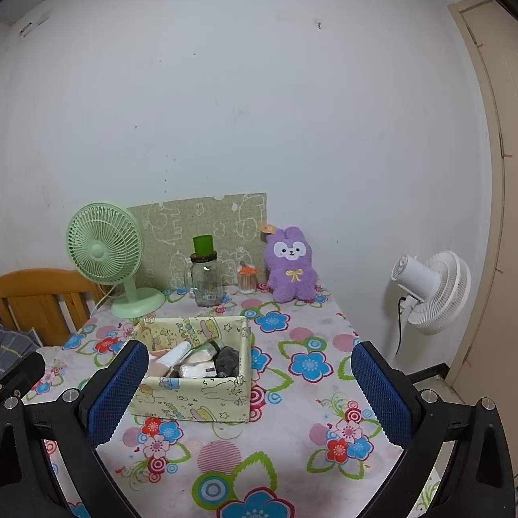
the purple plush bunny near x=287, y=252 width, estimated: 5 inches
the green desk fan near x=103, y=236/the purple plush bunny near x=287, y=252 farther from lens: The purple plush bunny
